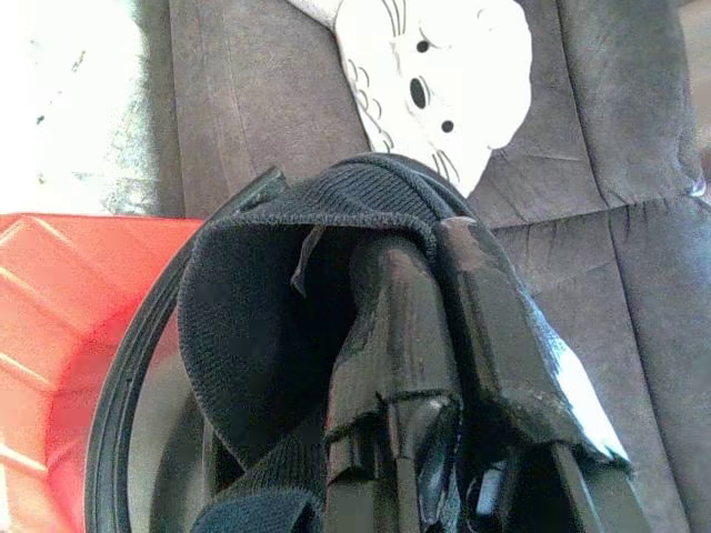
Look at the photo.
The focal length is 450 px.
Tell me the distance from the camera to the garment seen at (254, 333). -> The camera sees the garment seen at (254, 333) at a depth of 11.1 centimetres.
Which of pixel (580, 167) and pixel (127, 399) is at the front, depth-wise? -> When pixel (580, 167) and pixel (127, 399) are compared by distance to the camera, the closer is pixel (127, 399).
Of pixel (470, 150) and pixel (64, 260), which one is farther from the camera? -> Given pixel (64, 260) and pixel (470, 150), the farther one from the lens is pixel (470, 150).
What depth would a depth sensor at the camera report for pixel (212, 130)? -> Pixel (212, 130) sits 66.4 centimetres from the camera.
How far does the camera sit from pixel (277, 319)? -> The camera sees pixel (277, 319) at a depth of 11.4 centimetres.
